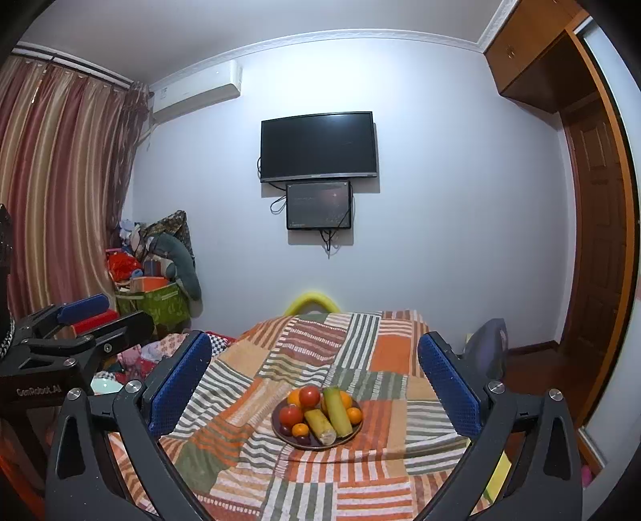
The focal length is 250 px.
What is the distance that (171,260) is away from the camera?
1.558 metres

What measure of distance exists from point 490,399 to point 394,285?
1496 millimetres

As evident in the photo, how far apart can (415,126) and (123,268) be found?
2.214m

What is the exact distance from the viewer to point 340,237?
4.951 feet

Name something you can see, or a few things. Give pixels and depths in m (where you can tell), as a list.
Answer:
- curtain [52, 192]
- striped patchwork cloth [361, 473]: 0.295 m
- dark round plate [281, 435]: 0.402 m

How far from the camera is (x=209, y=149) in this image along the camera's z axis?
157.6cm

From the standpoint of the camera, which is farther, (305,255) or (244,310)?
(244,310)

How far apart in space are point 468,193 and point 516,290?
2.600ft

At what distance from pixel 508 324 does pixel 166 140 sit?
309.1 cm

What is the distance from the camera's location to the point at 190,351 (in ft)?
0.326

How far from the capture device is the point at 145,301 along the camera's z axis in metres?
1.314

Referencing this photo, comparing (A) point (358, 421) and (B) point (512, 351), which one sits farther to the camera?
(B) point (512, 351)

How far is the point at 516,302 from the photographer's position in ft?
4.403

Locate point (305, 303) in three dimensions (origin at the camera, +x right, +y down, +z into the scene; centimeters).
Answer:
(-4.7, 24.7, 158.3)

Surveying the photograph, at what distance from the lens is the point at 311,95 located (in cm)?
139.4

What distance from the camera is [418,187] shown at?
1.376m

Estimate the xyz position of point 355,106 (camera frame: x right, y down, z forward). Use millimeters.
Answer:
(276, -1036, 1359)

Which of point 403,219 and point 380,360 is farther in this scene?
point 403,219
